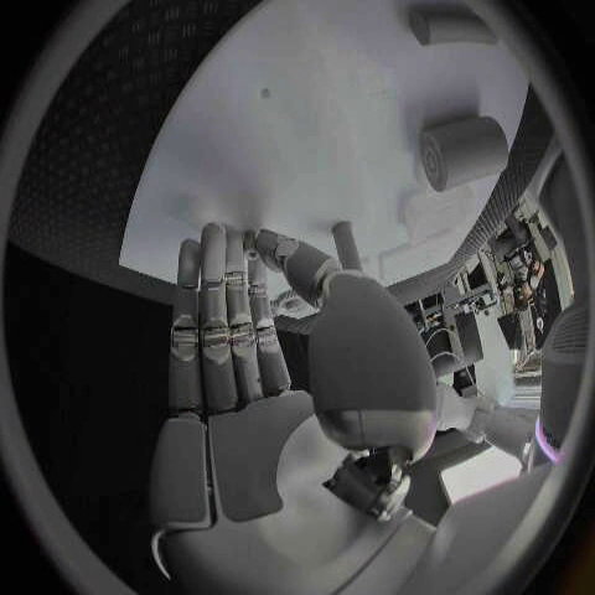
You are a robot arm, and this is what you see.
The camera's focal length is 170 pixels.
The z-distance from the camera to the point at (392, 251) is 7.6 in.
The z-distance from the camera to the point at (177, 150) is 2.4 in.
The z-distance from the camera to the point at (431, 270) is 11.8 in.
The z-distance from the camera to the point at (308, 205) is 4.6 in.
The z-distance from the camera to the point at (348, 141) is 3.1 in.
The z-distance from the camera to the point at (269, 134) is 2.7 in.
